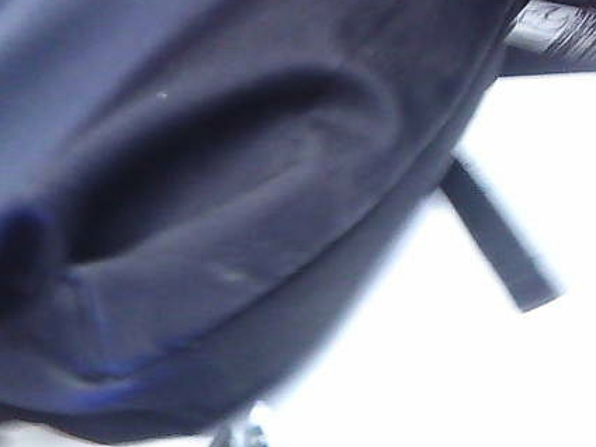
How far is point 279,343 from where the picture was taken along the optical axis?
20.0cm

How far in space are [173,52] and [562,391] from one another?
18.9 cm

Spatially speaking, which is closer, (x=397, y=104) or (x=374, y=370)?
(x=397, y=104)

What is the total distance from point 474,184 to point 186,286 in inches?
7.99

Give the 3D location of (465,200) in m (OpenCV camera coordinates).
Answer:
(0.084, -0.012, 0.321)

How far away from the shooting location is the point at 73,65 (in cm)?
19.8

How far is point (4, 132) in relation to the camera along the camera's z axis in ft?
0.643

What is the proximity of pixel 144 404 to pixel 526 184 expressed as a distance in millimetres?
220

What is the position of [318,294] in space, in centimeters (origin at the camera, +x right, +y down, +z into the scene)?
(0.6, 2.2, 19.9)

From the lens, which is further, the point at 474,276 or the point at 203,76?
the point at 474,276

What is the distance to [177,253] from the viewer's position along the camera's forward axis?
0.542 ft

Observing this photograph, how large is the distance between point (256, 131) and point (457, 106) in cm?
7.4

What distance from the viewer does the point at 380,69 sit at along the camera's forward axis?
0.599 ft

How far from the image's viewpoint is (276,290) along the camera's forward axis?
0.179 meters

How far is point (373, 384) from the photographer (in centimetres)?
26.0

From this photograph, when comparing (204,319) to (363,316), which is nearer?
(204,319)

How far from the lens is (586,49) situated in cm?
39.5

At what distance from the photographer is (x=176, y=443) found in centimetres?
25.3

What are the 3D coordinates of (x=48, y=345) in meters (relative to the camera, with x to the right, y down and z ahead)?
(-0.073, 0.035, 0.190)

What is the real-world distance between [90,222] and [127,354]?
0.126 feet
